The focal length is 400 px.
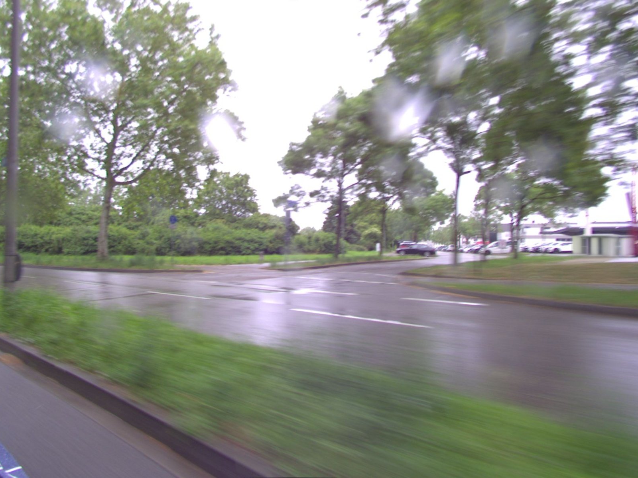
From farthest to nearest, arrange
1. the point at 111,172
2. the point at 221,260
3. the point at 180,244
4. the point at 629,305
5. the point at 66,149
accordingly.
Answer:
the point at 180,244, the point at 221,260, the point at 66,149, the point at 111,172, the point at 629,305

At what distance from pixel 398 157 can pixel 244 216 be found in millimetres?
38352

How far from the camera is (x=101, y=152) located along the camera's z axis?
1028 inches

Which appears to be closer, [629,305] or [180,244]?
[629,305]

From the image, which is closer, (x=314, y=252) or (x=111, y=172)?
(x=111, y=172)

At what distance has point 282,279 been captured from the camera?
15667mm

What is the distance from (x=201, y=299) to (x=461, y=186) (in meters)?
13.2

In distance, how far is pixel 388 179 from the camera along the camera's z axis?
2951 centimetres

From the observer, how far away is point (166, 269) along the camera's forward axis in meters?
19.9

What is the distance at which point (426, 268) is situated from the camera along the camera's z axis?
66.7 ft

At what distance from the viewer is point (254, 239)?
40092 mm

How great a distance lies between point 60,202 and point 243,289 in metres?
27.8

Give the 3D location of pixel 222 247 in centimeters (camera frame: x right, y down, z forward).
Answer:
(-954, 81, 3863)

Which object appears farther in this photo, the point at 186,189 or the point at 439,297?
the point at 186,189

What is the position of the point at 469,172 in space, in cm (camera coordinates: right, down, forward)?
(672, -288, 1818)

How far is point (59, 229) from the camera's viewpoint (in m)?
46.1

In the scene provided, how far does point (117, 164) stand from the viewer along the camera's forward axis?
2202cm

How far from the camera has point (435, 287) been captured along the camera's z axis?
11843 millimetres

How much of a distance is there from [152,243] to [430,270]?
102 ft

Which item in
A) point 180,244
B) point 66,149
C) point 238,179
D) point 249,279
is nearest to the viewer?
point 249,279

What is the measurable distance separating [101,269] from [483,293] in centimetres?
1865

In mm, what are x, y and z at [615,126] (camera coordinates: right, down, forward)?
(9255, -3413, 12982)

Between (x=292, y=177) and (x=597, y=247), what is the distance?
2583 centimetres
